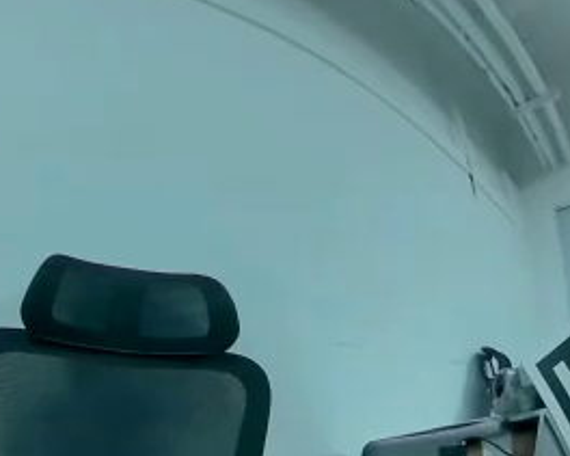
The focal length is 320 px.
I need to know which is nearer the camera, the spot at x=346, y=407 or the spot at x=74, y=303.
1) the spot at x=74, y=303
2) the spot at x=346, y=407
1) the spot at x=74, y=303
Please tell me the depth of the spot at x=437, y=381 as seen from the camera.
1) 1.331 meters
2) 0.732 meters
1) 1.331 meters
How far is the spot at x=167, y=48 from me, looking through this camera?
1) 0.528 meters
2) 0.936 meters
2) 0.936 meters
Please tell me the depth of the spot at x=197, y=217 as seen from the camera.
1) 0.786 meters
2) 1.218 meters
1) 0.786 meters
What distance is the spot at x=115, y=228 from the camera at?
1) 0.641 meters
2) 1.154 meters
1) 0.641 meters
